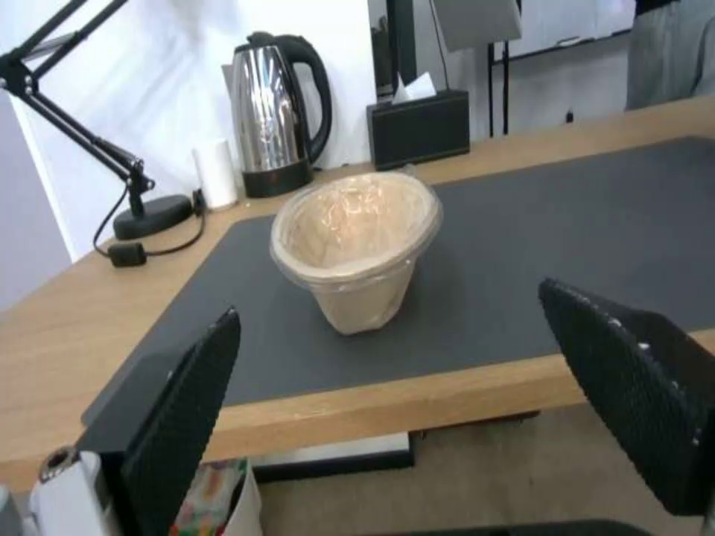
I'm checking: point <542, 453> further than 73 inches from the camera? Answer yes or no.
No.

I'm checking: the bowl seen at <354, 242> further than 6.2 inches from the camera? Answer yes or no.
Yes.

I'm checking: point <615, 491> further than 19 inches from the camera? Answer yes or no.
Yes.

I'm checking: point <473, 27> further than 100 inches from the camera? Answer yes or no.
No.

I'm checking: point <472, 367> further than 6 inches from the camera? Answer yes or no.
Yes.

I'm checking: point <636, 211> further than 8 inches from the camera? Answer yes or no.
Yes.

